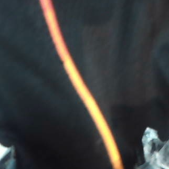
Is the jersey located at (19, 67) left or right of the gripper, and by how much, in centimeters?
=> From here, 2.3 centimeters to the left.
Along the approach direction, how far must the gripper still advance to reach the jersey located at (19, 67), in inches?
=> The jersey located at (19, 67): 0.8 inches.
